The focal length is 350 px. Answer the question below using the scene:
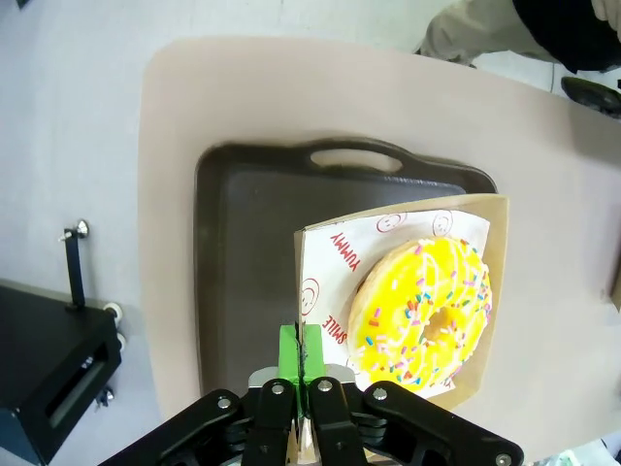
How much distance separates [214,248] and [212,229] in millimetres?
20

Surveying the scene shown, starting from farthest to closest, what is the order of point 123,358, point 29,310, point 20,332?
point 123,358
point 29,310
point 20,332

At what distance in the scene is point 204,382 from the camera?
355 millimetres

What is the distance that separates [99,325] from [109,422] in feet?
2.414

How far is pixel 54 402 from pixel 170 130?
3.578 feet

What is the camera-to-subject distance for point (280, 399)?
9.5cm

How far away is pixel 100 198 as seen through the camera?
3.812 feet

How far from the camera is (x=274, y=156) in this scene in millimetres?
309

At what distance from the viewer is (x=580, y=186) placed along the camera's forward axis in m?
0.336

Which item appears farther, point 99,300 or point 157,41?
point 99,300

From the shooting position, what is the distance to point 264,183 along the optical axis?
32.5cm

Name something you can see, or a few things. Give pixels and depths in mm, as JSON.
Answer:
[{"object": "yellow donut", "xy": [422, 311], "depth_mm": 162}, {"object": "tilted lifted box", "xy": [335, 263], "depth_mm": 157}]

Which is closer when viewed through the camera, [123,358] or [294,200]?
[294,200]

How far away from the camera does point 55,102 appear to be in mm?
1057

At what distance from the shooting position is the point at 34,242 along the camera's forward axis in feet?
3.900

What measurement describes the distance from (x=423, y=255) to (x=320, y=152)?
18.3 centimetres

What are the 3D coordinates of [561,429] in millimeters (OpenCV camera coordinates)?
(452, 345, 444)

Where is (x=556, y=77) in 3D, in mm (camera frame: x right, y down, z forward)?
(1022, -664, 1090)
